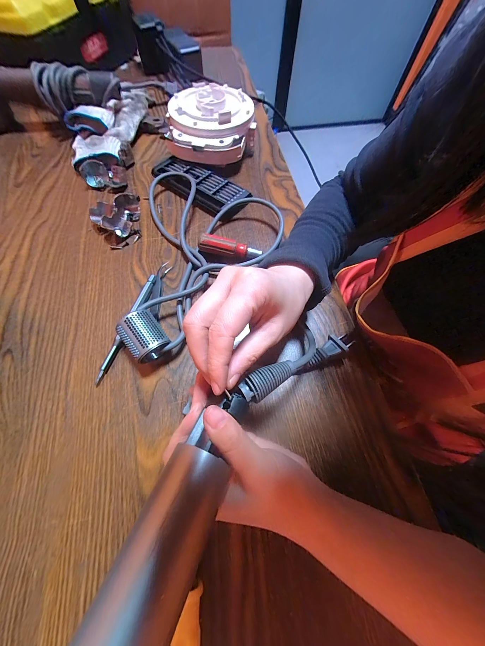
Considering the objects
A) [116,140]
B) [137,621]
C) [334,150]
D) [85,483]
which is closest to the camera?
[137,621]

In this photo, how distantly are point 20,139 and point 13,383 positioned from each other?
0.455m

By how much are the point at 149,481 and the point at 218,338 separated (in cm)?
16.3

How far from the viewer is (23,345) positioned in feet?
0.840

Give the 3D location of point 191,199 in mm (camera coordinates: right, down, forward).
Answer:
(-73, -177, 328)

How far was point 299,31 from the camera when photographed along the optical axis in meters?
1.203

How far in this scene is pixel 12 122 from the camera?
44.1 centimetres

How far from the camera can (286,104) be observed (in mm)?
1657

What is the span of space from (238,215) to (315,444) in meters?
0.321

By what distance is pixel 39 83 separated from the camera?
0.372m

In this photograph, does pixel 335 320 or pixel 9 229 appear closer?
pixel 335 320

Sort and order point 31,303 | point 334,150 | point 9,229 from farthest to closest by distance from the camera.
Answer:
point 334,150 > point 9,229 > point 31,303

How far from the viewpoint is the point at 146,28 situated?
0.459 m

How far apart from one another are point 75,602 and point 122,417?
12.8 cm

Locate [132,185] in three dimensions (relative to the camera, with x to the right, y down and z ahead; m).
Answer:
(-0.181, -0.226, 0.378)

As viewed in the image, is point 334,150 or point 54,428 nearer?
point 54,428

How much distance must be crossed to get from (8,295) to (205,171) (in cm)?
32.3

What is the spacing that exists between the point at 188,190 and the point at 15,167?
30.0cm

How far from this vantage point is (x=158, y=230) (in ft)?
1.090

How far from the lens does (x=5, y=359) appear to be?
0.815 feet

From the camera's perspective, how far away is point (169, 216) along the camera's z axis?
351 mm

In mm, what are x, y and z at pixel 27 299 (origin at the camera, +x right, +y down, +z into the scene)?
(-260, -29, 279)

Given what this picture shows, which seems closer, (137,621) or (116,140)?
(137,621)
